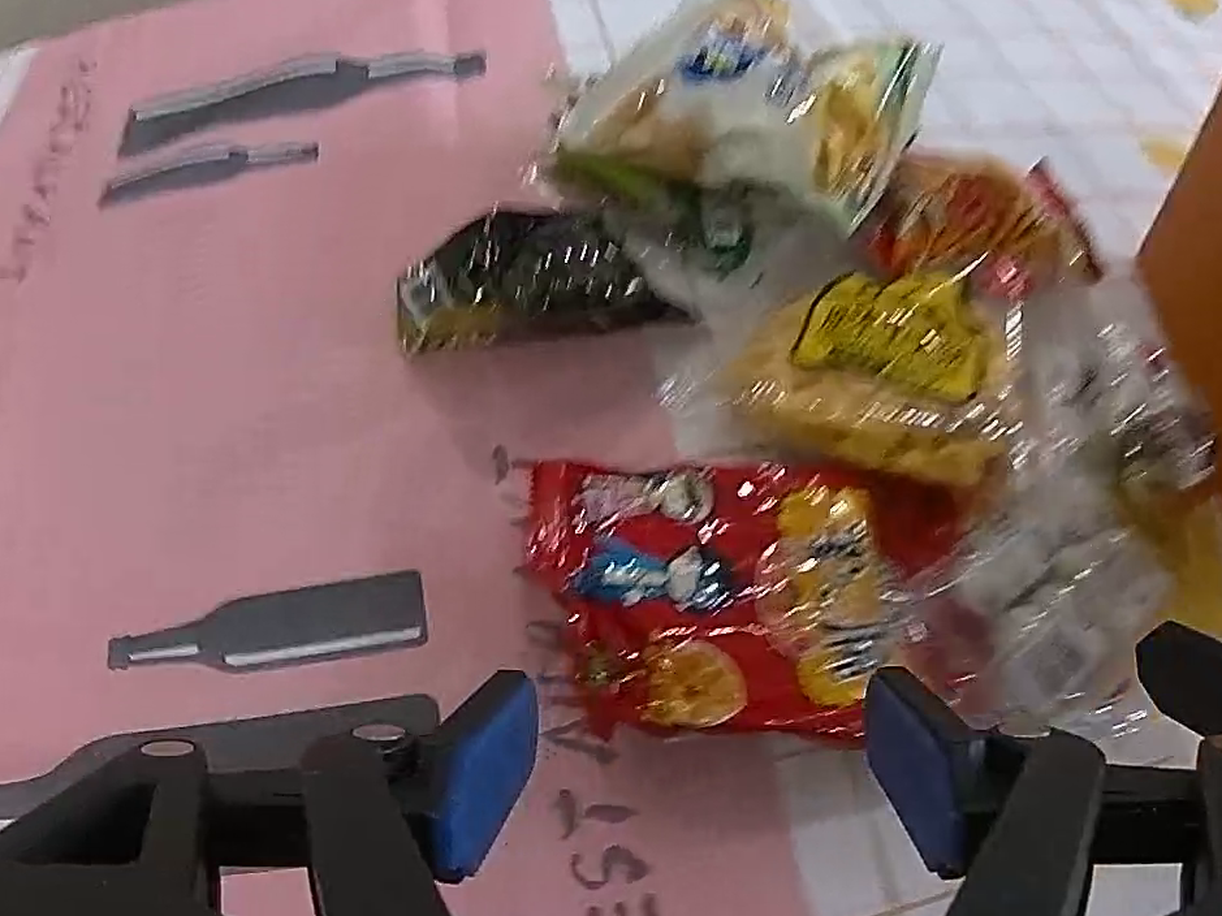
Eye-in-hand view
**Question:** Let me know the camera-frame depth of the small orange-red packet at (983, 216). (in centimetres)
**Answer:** 32.1 centimetres

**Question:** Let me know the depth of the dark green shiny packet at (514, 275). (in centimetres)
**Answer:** 29.9 centimetres

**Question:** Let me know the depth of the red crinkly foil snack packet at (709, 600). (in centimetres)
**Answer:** 24.1 centimetres

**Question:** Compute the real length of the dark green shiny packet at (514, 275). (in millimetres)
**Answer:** 79 millimetres

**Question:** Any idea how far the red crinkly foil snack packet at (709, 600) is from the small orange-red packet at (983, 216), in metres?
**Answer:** 0.173 metres

